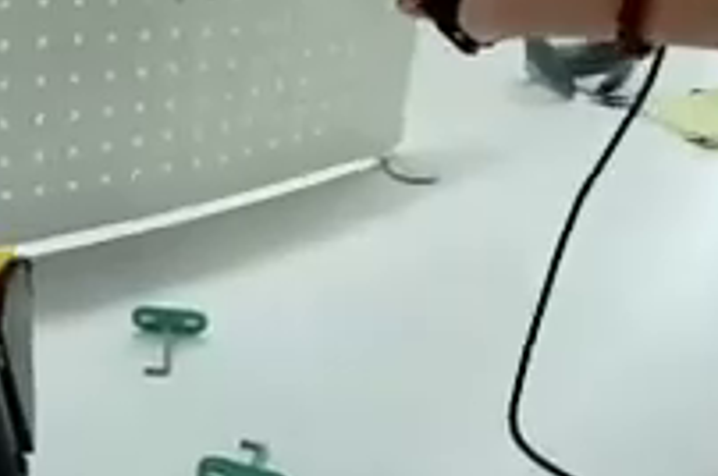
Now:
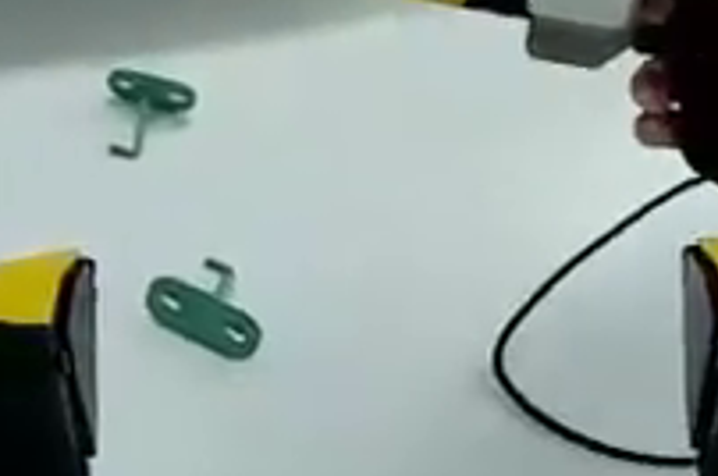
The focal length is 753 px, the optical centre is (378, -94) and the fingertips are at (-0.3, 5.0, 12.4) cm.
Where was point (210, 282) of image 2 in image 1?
[247, 457]
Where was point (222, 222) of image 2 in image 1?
[253, 408]
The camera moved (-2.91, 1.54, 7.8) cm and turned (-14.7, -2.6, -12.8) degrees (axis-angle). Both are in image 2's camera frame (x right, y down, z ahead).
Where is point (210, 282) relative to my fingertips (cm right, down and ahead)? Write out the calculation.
In image 1: (247, 457)
Lens distortion: too large to triangulate
Depth by eye ≈ 26.9 cm
Right of the camera ≈ -6.7 cm
Down from the camera ≈ 15.0 cm
From the fingertips = (right, down, depth) - fingertips = (-6.7, 15.0, 26.9) - (-0.3, 5.0, 12.4) = (-6.4, 10.0, 14.5) cm
Would the fingertips close on that exact spot? no
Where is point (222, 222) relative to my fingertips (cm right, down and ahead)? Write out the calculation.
In image 1: (253, 408)
Lens distortion: too large to triangulate
Depth by eye ≈ 30.4 cm
Right of the camera ≈ -6.8 cm
Down from the camera ≈ 13.8 cm
From the fingertips = (right, down, depth) - fingertips = (-6.8, 13.8, 30.4) - (-0.3, 5.0, 12.4) = (-6.5, 8.8, 18.0) cm
Would the fingertips close on that exact spot? no
